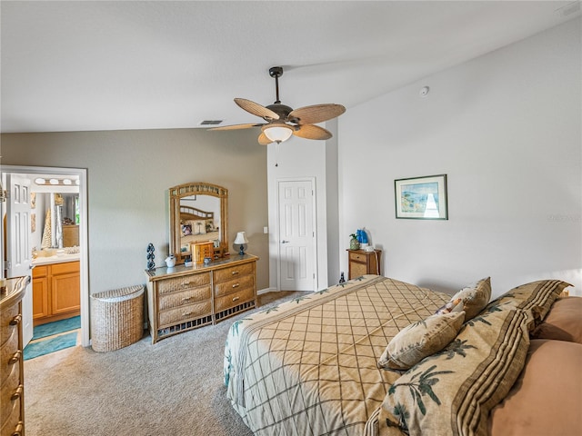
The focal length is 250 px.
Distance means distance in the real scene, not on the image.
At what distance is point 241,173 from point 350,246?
82.6 inches

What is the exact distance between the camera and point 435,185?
3039mm

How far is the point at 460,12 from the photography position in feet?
5.96

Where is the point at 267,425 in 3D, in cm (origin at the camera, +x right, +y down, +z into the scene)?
(-13, 119, 143)

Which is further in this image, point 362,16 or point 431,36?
point 431,36

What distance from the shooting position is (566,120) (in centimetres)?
215

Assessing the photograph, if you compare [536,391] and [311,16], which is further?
[311,16]

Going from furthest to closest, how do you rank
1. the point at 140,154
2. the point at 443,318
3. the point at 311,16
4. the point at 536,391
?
the point at 140,154, the point at 311,16, the point at 443,318, the point at 536,391

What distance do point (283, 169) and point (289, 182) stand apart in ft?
0.81

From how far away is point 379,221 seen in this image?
3699 mm

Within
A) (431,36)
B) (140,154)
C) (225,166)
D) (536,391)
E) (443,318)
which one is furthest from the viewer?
(225,166)

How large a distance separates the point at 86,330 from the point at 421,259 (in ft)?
13.4

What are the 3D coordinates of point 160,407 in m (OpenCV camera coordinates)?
(-1.00, 1.46, 1.92)

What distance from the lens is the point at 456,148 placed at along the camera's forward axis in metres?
2.84

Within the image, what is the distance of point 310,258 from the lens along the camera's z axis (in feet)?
14.5

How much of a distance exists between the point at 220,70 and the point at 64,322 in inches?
155

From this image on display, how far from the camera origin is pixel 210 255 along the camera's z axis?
11.5 feet

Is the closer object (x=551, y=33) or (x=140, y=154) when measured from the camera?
(x=551, y=33)

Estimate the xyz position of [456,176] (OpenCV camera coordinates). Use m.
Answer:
(1.89, -0.47, 2.87)

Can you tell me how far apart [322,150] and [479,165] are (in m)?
2.25

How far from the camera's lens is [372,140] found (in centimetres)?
376

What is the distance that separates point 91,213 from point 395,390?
3411mm

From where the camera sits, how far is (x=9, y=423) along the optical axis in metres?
1.27
